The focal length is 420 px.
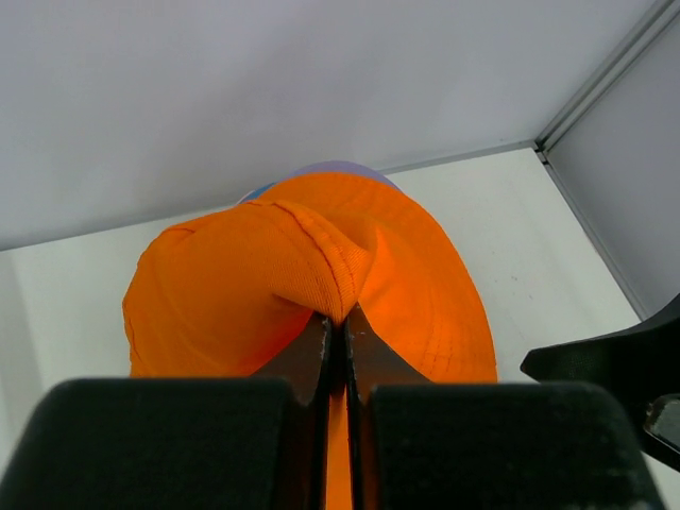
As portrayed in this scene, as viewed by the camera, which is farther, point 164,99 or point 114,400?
point 164,99

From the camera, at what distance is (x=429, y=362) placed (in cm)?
16.0

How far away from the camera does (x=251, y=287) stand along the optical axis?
0.139 m

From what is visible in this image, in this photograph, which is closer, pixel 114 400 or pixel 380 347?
pixel 114 400

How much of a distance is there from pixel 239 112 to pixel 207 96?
43mm

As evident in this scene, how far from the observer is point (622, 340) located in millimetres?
202

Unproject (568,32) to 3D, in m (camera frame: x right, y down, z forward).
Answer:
(0.307, -0.294, 0.560)

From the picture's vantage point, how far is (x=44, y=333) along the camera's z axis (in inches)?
19.19

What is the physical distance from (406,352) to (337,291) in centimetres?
4.8

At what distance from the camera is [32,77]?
1.159 feet

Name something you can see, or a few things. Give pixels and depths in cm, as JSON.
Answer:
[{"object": "orange hat", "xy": [319, 276], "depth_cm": 12.6}]

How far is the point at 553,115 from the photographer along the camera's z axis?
74.7 centimetres

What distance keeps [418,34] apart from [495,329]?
0.398m

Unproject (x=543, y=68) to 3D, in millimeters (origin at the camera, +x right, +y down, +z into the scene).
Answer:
(298, -269, 611)

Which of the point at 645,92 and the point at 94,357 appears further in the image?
the point at 645,92

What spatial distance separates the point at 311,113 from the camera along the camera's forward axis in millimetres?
513

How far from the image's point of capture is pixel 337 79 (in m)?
0.479

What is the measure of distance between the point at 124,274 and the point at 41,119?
8.22 inches
